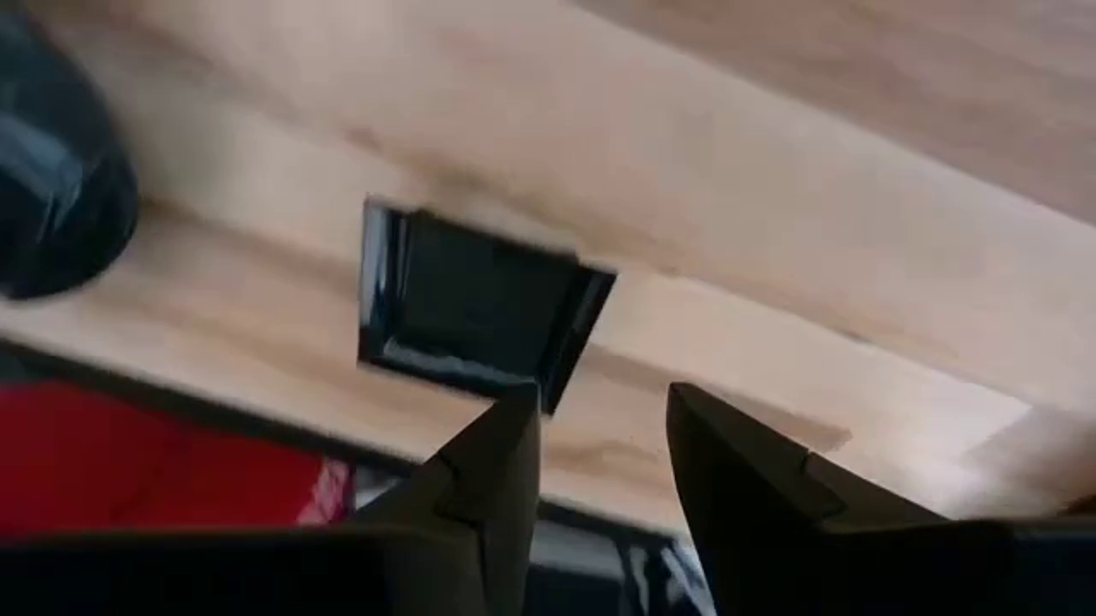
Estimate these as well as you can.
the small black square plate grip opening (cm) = 6.6
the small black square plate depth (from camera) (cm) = 15.9
